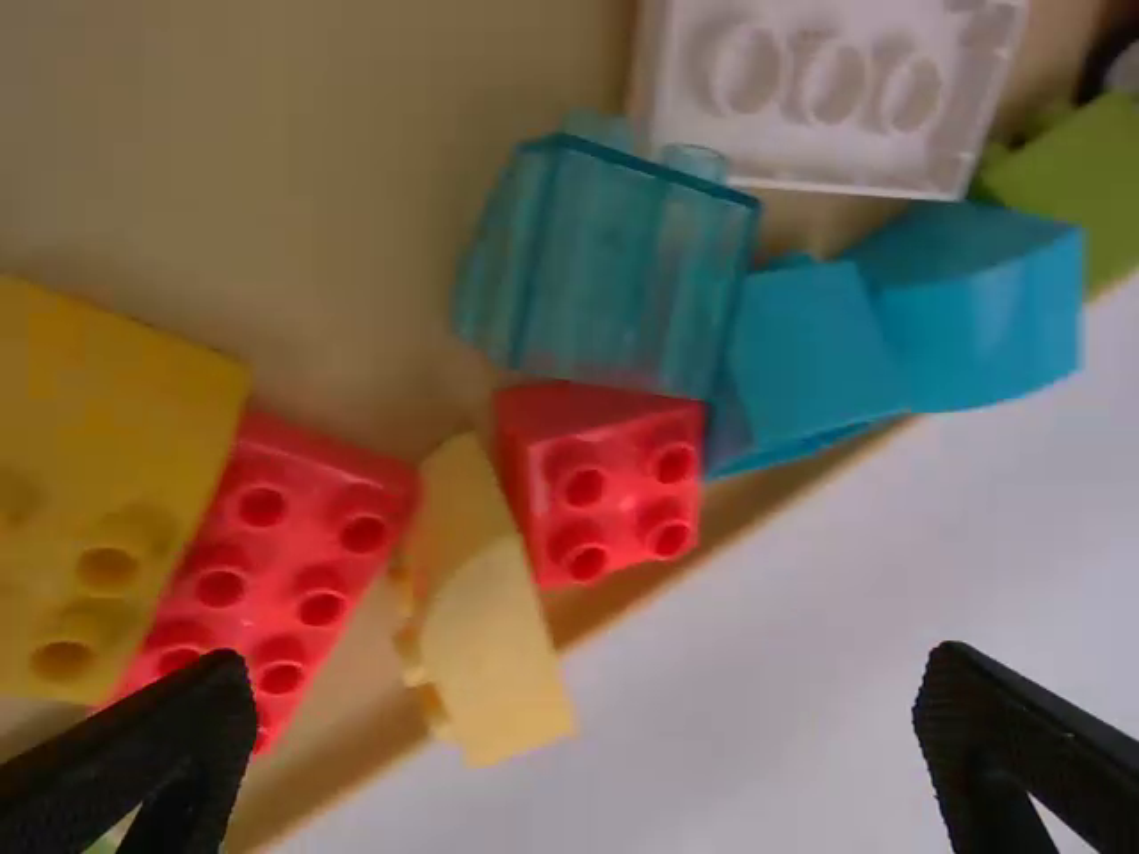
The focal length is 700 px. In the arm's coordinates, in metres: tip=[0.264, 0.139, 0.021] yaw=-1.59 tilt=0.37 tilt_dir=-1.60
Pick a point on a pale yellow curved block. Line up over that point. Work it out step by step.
Pale yellow curved block: pixel (490, 641)
Where the gripper would land: (540, 593)
Offset right in the image ≈ -0.009 m
Offset up in the image ≈ -0.008 m
Image right, in the arm's axes = (cos(yaw), sin(yaw)) = (cos(-1.59), sin(-1.59)) = (-0.019, -1.000)
Image up, in the arm's axes = (-sin(yaw), cos(yaw)) = (1.000, -0.019)
Move = offset right × image right + offset up × image up = -0.009 × (-0.019, -1.000) + (-0.008) × (1.000, -0.019) = (-0.008, 0.009) m
Target = tip + move = (0.264, 0.139) + (-0.008, 0.009) = (0.256, 0.148) m
Distance to move = √((-0.008)² + 0.009²) = 0.012 m
Lined up already (within 0.02 m)? 0.012 < 0.02, so yes
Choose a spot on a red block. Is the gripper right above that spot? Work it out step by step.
Red block: pixel (605, 483)
Where the gripper would land: (540, 593)
Offset right in the image ≈ 0.015 m
Offset up in the image ≈ 0.013 m
Image right, in the arm's axes = (cos(yaw), sin(yaw)) = (cos(-1.59), sin(-1.59)) = (-0.019, -1.000)
Image up, in the arm's axes = (-sin(yaw), cos(yaw)) = (1.000, -0.019)
Move = offset right × image right + offset up × image up = 0.015 × (-0.019, -1.000) + 0.013 × (1.000, -0.019) = (0.013, -0.015) m
Target = tip + move = (0.264, 0.139) + (0.013, -0.015) = (0.277, 0.124) m
Distance to move = √(0.013² + (-0.015)²) = 0.01985 m
Lined up (within 0.02 m)? 0.01985 < 0.02, so yes
